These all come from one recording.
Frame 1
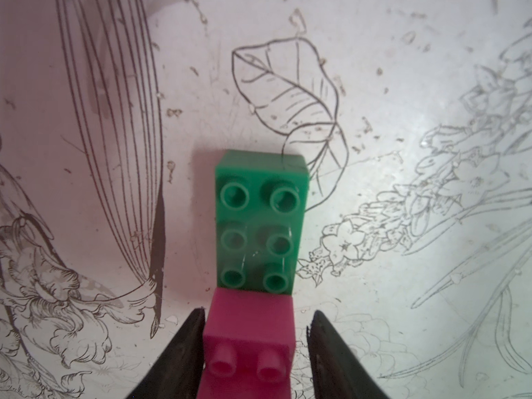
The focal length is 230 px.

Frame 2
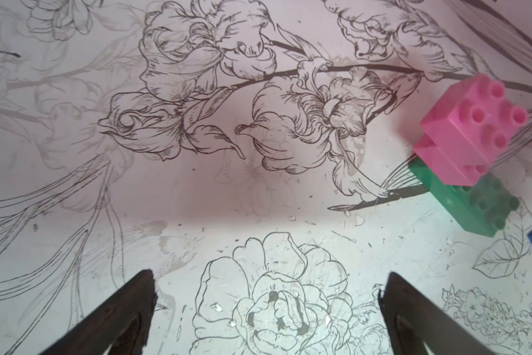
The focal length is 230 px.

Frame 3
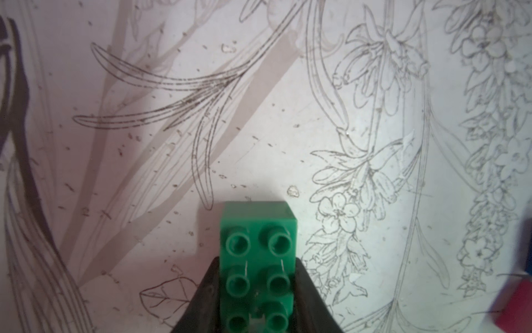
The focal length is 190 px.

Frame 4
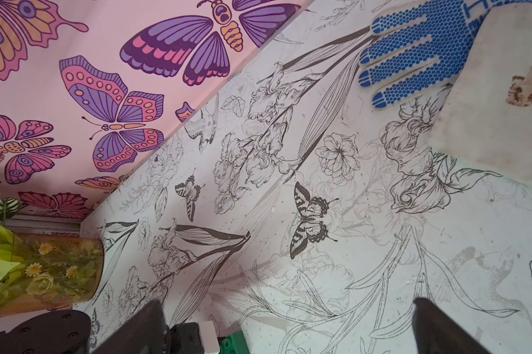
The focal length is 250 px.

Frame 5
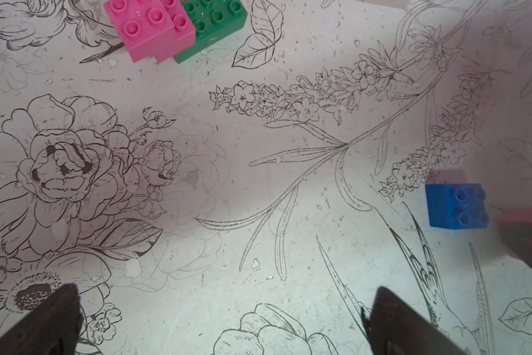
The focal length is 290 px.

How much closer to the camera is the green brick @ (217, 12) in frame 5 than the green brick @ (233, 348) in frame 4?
4 inches.

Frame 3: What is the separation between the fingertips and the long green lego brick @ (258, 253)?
Roughly 1 inch.

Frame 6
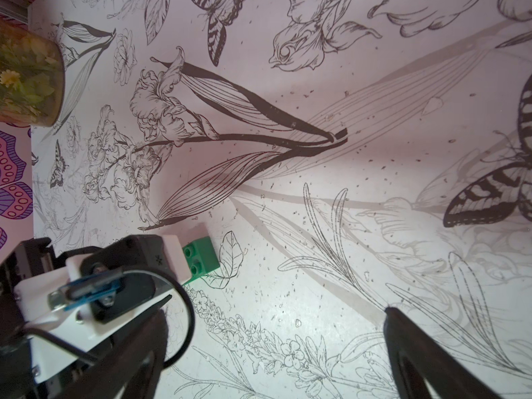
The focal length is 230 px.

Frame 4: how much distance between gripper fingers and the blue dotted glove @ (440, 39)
Roughly 12 inches.

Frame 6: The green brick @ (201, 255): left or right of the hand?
Left.

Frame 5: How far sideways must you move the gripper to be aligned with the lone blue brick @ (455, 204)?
Right: 7 inches.

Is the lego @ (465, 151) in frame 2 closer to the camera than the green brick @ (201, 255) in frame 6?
Yes.

